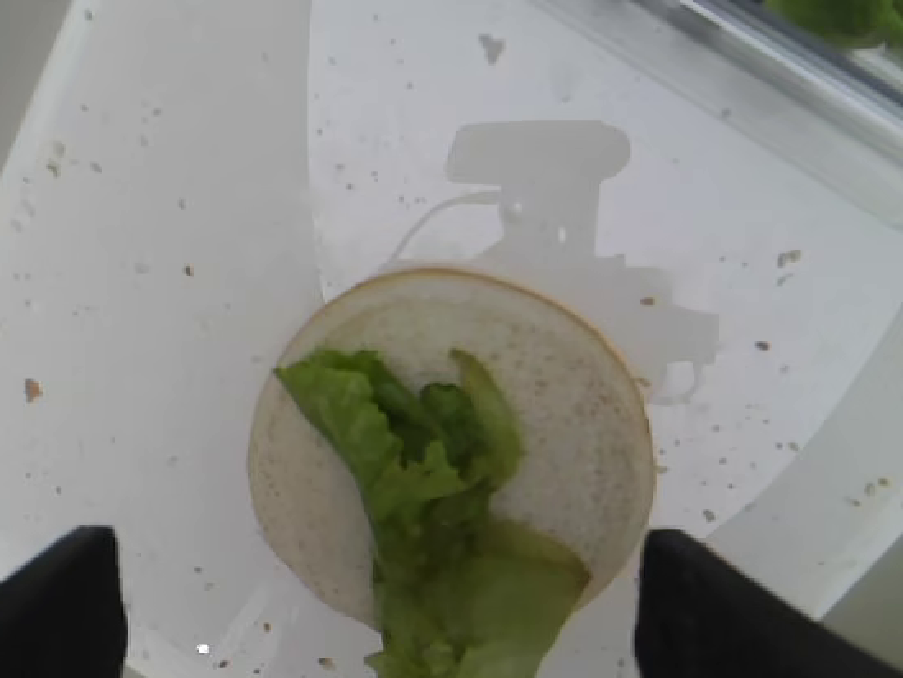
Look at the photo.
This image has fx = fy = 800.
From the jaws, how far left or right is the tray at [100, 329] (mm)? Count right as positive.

-74

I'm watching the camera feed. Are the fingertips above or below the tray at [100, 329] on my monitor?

below

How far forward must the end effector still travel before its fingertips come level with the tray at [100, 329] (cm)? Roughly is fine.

11

